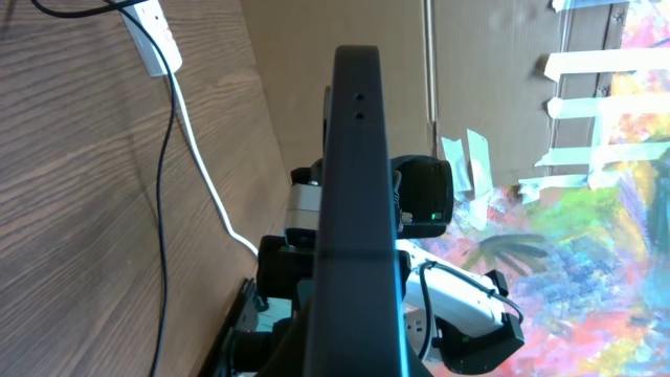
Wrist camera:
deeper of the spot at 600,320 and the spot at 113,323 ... spot at 600,320
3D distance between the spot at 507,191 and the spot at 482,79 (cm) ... 34.6
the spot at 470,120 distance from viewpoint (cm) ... 90.4
